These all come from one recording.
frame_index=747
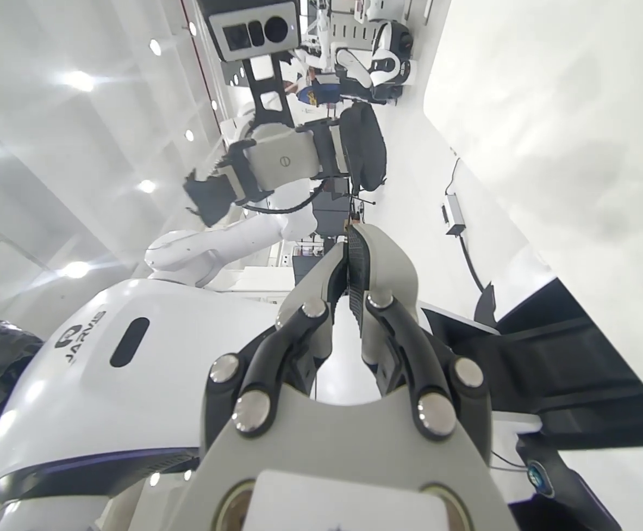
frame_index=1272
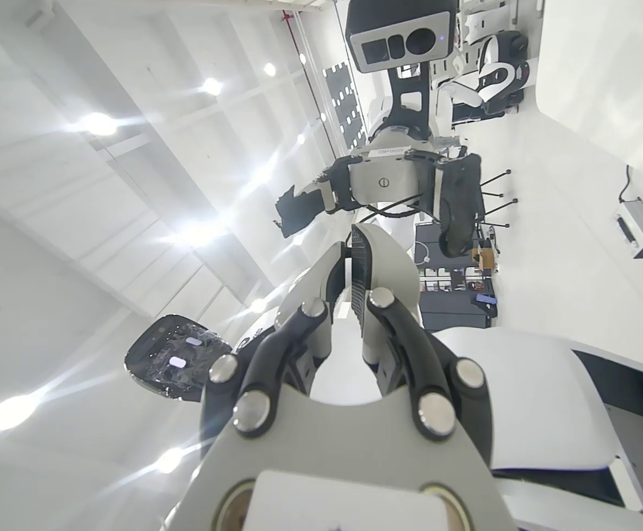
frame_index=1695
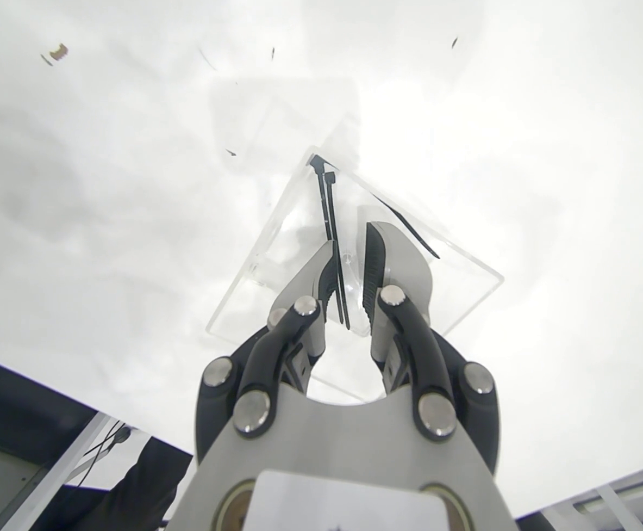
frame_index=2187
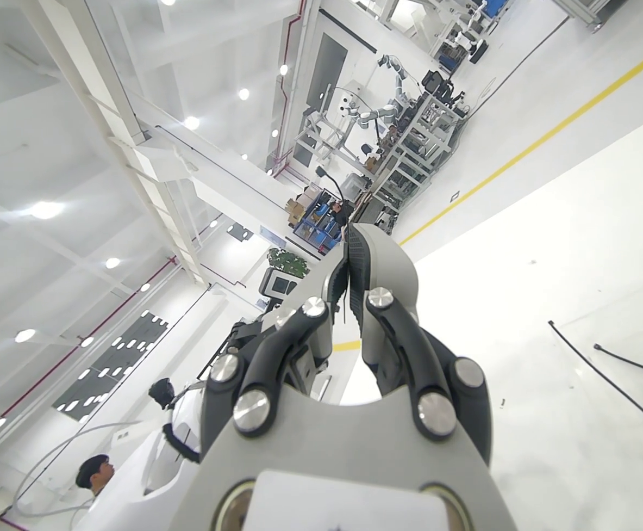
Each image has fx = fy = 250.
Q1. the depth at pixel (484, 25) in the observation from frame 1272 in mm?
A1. 2151 millimetres.

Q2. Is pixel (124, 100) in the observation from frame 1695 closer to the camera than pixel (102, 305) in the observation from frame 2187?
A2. Yep.

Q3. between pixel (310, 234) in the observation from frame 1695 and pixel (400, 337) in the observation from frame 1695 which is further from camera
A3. Pixel (310, 234) in the observation from frame 1695.

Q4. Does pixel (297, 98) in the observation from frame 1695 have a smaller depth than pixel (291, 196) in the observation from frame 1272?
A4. Yep.

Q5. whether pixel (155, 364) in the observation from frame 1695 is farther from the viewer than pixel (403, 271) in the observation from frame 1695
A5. Yep.

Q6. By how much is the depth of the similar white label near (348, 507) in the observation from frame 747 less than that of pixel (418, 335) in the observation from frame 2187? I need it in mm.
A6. 32 millimetres.

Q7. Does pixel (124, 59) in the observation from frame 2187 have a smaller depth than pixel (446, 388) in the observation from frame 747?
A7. Nope.

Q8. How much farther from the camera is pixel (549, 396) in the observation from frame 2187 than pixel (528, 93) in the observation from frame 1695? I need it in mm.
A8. 144 millimetres.

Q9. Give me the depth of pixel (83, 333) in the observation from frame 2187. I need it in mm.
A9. 6061 millimetres.

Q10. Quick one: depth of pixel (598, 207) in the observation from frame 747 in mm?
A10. 192 millimetres.

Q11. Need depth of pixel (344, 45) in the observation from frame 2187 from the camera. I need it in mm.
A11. 5072 millimetres.

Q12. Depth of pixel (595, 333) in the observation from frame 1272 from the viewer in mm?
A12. 1480 millimetres.

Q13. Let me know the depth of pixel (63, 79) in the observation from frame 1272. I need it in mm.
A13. 3210 millimetres.

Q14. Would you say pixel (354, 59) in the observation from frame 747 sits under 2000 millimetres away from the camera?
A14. Nope.

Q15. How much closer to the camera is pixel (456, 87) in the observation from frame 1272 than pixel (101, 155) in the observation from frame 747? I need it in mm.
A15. 1957 millimetres.

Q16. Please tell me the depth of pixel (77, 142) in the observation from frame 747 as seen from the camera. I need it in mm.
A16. 3897 millimetres.

